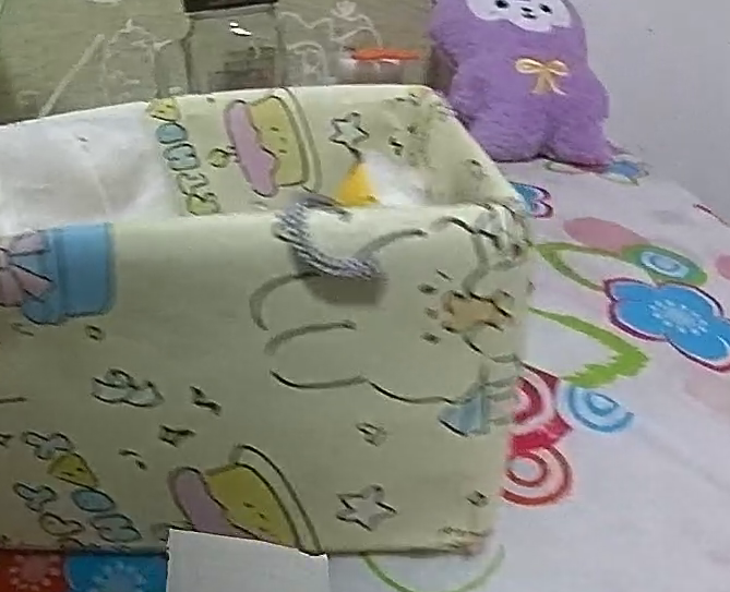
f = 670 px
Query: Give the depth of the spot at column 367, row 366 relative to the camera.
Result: 0.136 m.
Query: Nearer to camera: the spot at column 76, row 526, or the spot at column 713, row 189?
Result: The spot at column 76, row 526 sits closer.
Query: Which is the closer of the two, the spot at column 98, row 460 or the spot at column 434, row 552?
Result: The spot at column 98, row 460 is nearer the lens.
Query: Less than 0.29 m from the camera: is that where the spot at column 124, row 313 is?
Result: yes
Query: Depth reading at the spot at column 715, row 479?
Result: About 0.200 m from the camera.
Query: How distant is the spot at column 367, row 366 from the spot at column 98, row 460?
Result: Just about 0.068 m.
